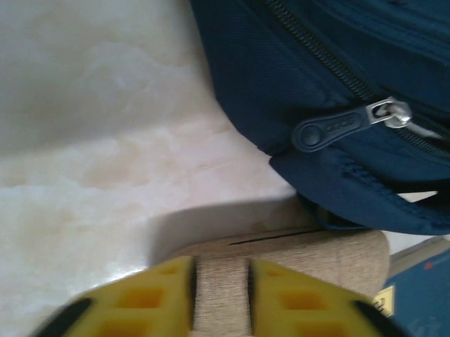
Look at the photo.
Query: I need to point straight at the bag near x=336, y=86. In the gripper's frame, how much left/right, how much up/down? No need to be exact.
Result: Shift 2 inches right and 2 inches up.
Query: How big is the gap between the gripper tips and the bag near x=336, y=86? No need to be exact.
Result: My estimate: 3 inches.
